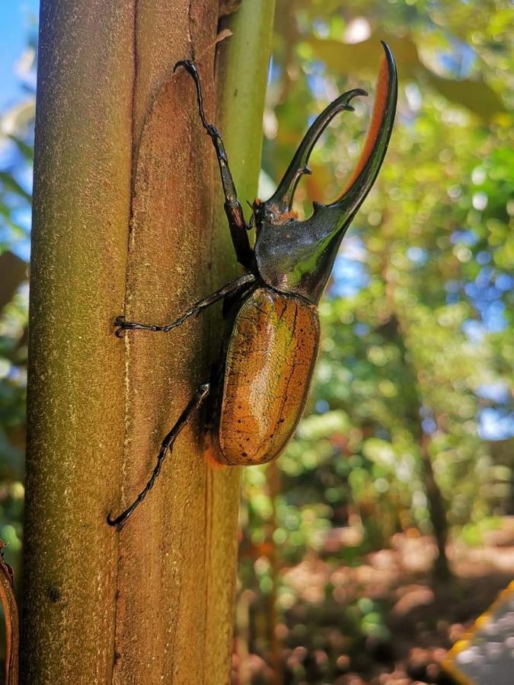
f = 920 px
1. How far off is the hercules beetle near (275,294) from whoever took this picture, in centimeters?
~29.9 centimeters.
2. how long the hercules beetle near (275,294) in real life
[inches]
~6.7 inches.
